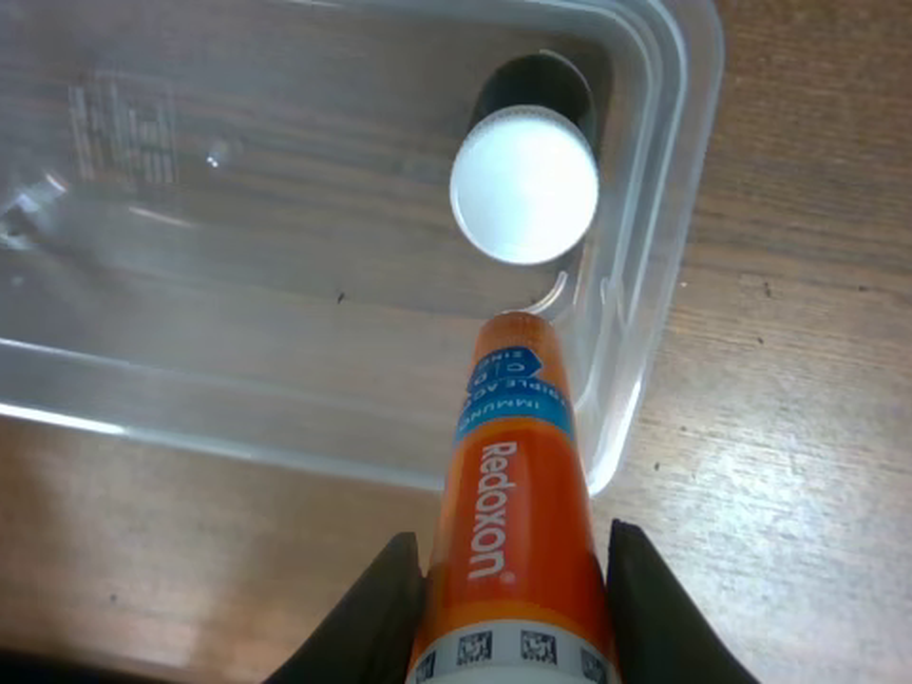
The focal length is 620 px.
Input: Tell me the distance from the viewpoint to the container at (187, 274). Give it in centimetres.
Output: roughly 26.5 centimetres
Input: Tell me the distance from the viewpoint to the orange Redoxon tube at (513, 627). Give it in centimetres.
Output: roughly 7.2 centimetres
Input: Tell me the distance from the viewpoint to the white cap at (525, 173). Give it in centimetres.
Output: roughly 11.9 centimetres
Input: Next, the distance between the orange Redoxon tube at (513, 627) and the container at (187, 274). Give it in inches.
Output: roughly 9.5 inches
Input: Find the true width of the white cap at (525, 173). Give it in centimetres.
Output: roughly 2.8 centimetres
